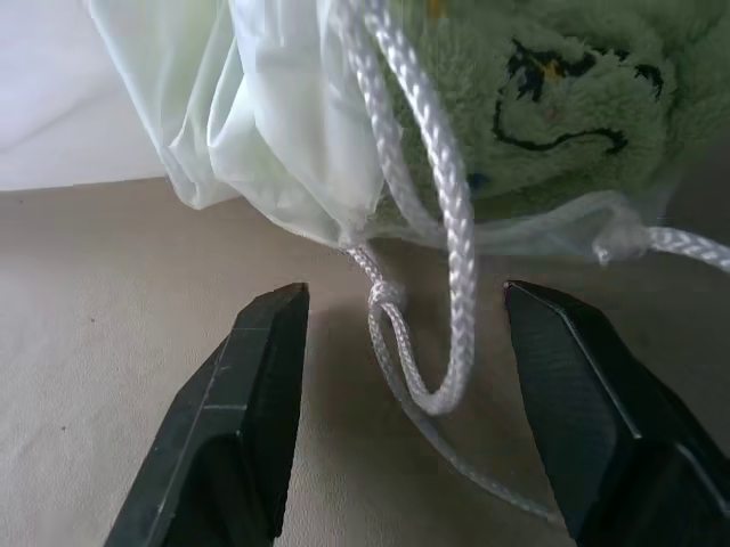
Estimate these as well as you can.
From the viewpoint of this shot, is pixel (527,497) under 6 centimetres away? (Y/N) N
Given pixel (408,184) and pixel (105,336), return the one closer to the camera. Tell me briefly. Pixel (408,184) is the nearer one.
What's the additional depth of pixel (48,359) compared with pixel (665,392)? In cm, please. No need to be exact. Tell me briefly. Roughly 5 centimetres farther from the camera.
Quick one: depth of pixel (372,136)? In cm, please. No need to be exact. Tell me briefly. Maybe 7 centimetres.
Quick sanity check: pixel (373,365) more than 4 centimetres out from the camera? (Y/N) Y
